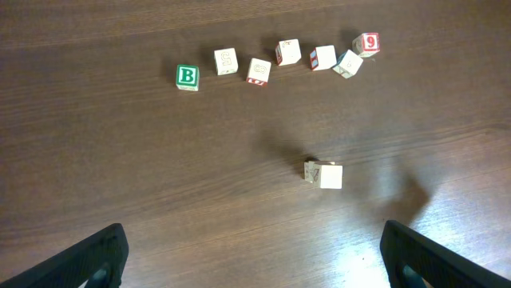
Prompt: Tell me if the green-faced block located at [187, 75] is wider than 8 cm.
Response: no

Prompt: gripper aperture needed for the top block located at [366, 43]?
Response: 4.2 cm

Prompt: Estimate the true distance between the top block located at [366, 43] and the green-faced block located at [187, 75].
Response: 28.9 cm

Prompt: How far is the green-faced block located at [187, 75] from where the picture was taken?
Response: 37.4 cm

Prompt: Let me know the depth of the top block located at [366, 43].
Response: 41.8 cm

